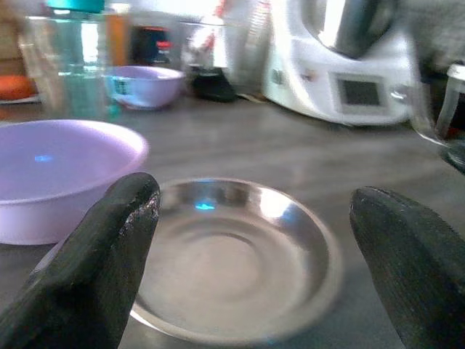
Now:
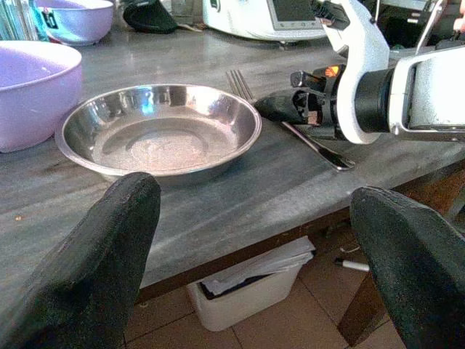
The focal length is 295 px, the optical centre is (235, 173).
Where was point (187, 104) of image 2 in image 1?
[249, 204]
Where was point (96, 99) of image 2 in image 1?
hidden
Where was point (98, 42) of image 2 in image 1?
[161, 108]
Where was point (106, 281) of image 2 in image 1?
on the gripper
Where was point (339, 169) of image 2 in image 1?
hidden
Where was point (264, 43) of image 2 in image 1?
[326, 123]
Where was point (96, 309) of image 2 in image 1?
on the gripper
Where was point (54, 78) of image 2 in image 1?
[112, 179]
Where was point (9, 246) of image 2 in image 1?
out of view
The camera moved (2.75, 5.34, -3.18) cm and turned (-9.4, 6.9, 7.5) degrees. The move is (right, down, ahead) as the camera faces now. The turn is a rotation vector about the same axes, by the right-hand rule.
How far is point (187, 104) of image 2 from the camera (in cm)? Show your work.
Match in image 1: (249, 204)
Lens distortion: small
Corrected for the turn = (249, 204) rotated by (9.4, -6.9, -7.5) degrees = (214, 156)
Parallax in y = 156 - 104 = 52 px
Pixels from centre = 156 - 173 = -17 px
Depth = (focal length * move down - pixels from centre * move ahead) / parallax = (295 * 5.34 - (-17) * (-3.18)) / 52 = (1575.3 - 54.06) / 52 = 1521.24 / 52 = 29.3 cm
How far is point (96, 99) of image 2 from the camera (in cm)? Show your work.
Match in image 1: hidden, so can't triangulate
Depth: about 25.4 cm
